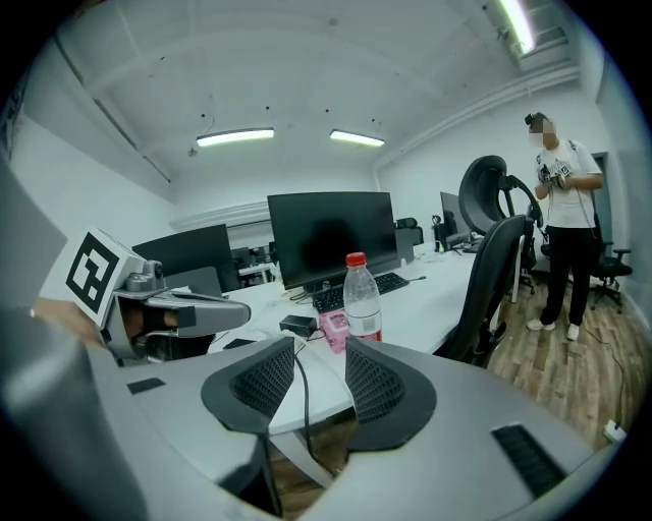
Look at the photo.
Prompt: How far is the spot at (385, 237) located from the spot at (460, 212)? [centimeters]
Response: ~49.7 cm

Prompt: Is the spot at (218, 184) farther from the camera than the spot at (385, 237), or is it the other way around?
Response: the spot at (218, 184)

Prompt: What is the depth value of the spot at (293, 242)? [centimeters]
Response: ~56.6 cm

Prompt: distance from the spot at (293, 242) to the spot at (253, 262)? [centimeters]
Response: ~287.0 cm

